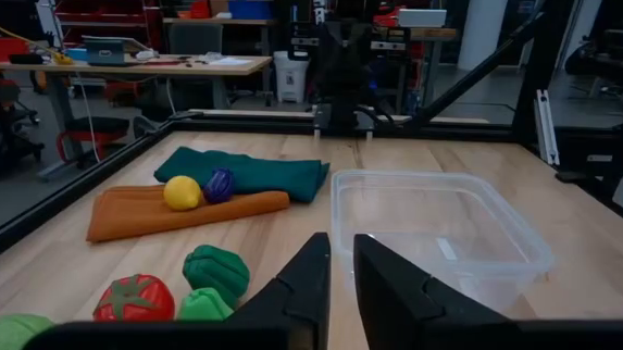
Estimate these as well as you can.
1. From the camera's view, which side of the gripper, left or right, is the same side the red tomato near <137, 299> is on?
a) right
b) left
b
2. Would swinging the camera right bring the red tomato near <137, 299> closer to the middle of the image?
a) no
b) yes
a
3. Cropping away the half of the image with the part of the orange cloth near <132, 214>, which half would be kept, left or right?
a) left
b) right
b
